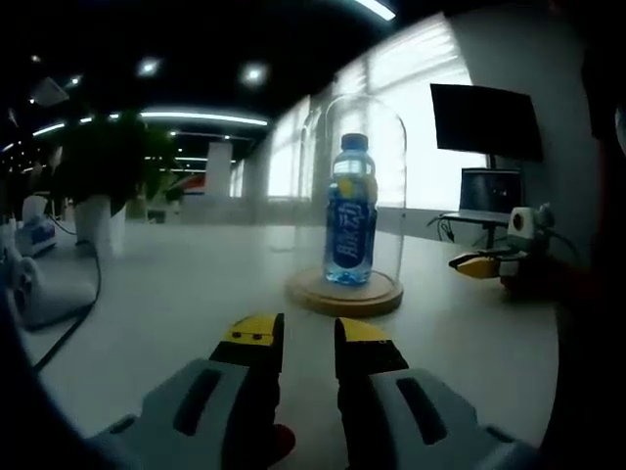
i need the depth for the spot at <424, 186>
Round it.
142 cm
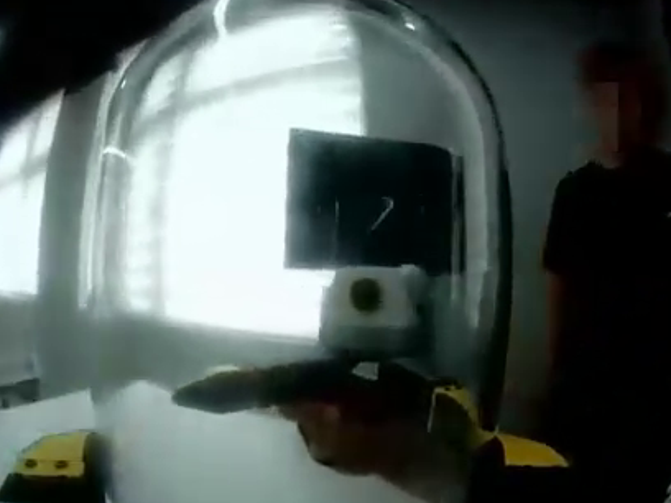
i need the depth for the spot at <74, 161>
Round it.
206 cm
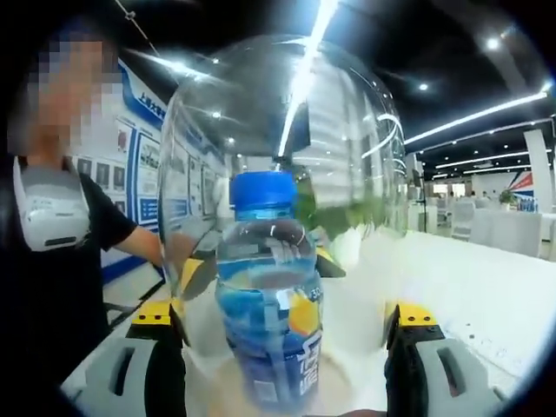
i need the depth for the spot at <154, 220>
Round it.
186 cm
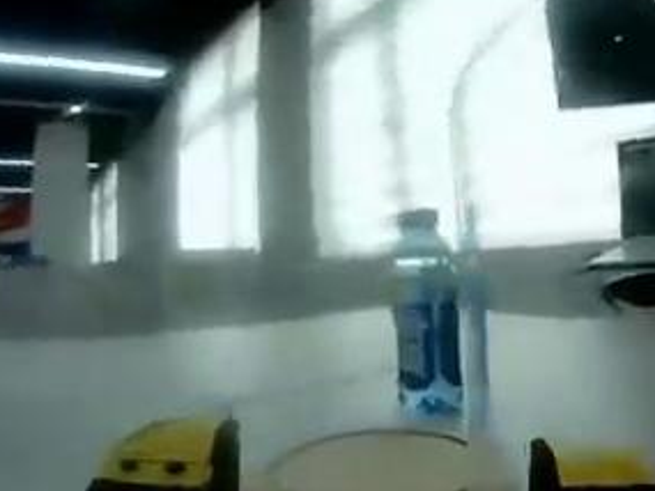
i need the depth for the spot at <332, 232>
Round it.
262 cm
